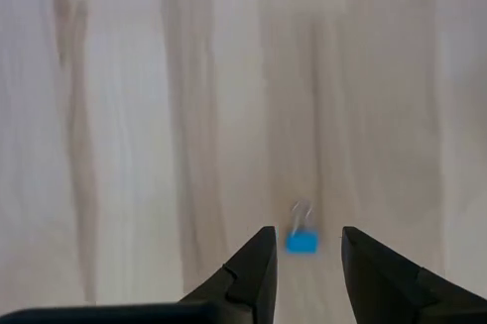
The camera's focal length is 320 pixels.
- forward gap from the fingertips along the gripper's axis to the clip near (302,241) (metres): 0.043
